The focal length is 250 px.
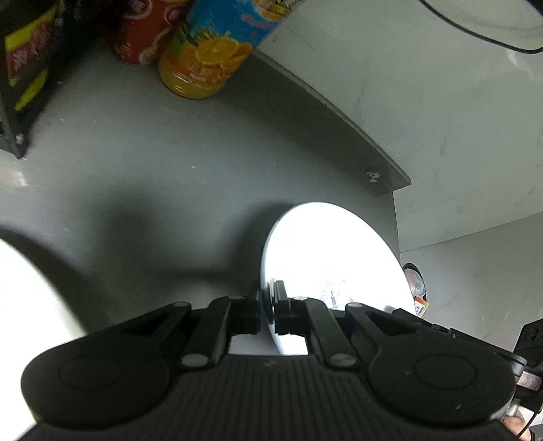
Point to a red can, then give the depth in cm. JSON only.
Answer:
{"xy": [146, 30], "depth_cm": 15.8}

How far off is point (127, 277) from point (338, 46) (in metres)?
0.322

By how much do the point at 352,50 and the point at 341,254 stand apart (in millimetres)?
242

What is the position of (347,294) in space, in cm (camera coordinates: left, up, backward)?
(-6.5, -5.6, -20.8)

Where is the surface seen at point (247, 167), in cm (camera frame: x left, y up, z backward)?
(2.5, 6.5, -26.0)

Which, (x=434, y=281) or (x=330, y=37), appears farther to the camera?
(x=434, y=281)

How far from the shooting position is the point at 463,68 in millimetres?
215

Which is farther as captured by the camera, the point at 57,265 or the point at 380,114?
the point at 380,114

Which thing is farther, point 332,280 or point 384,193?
point 384,193

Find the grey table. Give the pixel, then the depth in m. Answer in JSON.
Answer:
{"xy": [152, 176], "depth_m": 0.192}

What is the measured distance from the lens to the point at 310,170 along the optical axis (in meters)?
0.325

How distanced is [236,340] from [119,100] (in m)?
0.242

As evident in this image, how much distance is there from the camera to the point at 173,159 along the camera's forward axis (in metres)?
0.207

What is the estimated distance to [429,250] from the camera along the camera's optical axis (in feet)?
2.854

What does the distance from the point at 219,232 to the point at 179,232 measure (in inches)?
1.48

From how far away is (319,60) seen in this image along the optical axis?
0.262m

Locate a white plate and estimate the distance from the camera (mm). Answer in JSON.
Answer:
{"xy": [325, 257], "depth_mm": 204}

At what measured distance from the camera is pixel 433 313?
2.580ft

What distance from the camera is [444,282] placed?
787 mm

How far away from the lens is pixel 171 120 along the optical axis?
213mm
